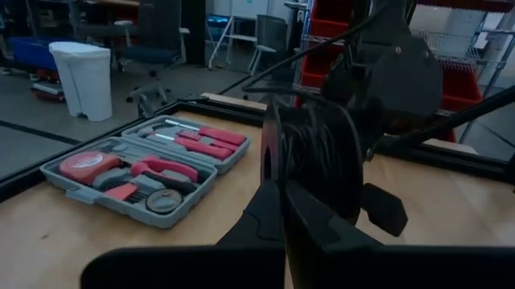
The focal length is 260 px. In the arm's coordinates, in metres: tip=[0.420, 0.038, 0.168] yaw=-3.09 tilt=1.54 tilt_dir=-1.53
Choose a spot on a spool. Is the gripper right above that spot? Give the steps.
Spool: at (336, 192)
Going straight down, the gripper lands: below the picture
Error right in the picture ≈ 0.028 m
Error up in the picture ≈ 0.013 m
Picture right, in the arm's axes = (cos(yaw), sin(yaw)) = (cos(-3.09), sin(-3.09)) = (-0.999, -0.052)
Picture up, in the arm's axes = (-sin(yaw), cos(yaw)) = (0.052, -0.999)
Move = error right × picture right + error up × picture up = 0.028 × (-0.999, -0.052) + 0.013 × (0.052, -0.999) = (-0.027, -0.014) m
Goal = tip + move = (0.420, 0.038) + (-0.027, -0.014) = (0.393, 0.024) m
Length of the move = √((-0.027)² + (-0.014)²) = 0.030 m
Lined up (within 0.02 m)? 0.030 ≥ 0.02, so no
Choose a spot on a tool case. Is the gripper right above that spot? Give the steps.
Tool case: at (134, 148)
Going straight down, the gripper lands: below the picture
Error right in the picture ≈ -0.188 m
Error up in the picture ≈ 0.281 m
Picture right, in the arm's axes = (cos(yaw), sin(yaw)) = (cos(-3.09), sin(-3.09)) = (-0.999, -0.052)
Picture up, in the arm's axes = (-sin(yaw), cos(yaw)) = (0.052, -0.999)
Move = error right × picture right + error up × picture up = -0.188 × (-0.999, -0.052) + 0.281 × (0.052, -0.999) = (0.202, -0.271) m
Goal = tip + move = (0.420, 0.038) + (0.202, -0.271) = (0.622, -0.233) m
Length of the move = √(0.202² + (-0.271)²) = 0.338 m
Lined up (within 0.02 m)? 0.338 ≥ 0.02, so no
